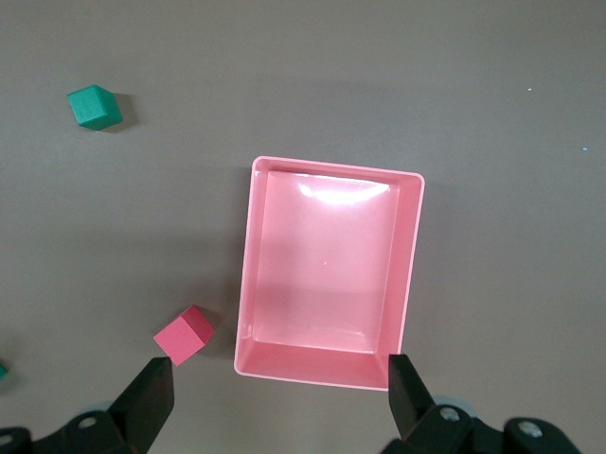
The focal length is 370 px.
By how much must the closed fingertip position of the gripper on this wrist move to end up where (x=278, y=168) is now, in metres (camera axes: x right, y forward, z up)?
(-0.031, 0.418, 0.154)

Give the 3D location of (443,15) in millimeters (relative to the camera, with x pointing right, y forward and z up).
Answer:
(217, 568, 334)

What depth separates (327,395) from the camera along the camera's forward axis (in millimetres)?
640

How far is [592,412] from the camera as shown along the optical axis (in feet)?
2.07

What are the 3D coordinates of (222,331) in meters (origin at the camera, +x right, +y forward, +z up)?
(-0.144, 0.633, -0.178)

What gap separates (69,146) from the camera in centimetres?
60.5

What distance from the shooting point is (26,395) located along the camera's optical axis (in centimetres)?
65.4

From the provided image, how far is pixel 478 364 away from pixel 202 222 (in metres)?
0.53

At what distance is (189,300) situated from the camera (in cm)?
62.9

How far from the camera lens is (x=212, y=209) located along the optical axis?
2.004ft

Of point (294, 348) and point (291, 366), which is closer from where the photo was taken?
point (291, 366)

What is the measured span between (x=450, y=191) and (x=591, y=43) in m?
0.31

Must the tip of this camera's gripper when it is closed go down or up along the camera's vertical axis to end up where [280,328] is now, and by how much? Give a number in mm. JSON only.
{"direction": "down", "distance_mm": 112}

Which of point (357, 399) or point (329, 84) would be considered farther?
point (357, 399)

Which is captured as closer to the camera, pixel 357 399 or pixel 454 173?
pixel 454 173

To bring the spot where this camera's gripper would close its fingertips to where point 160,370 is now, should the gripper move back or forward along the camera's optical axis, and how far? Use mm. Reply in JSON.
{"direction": "back", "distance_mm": 26}

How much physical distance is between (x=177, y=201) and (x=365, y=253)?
0.32 m

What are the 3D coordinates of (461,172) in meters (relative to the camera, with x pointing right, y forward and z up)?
(0.254, 0.594, 0.091)

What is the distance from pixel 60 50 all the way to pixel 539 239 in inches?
33.21

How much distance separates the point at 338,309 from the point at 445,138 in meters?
0.33

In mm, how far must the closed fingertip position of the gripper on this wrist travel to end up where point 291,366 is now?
434

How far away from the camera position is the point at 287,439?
2.136ft

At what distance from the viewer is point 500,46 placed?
22.48 inches

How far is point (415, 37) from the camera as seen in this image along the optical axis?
573 millimetres

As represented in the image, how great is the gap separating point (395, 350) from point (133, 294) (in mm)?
443
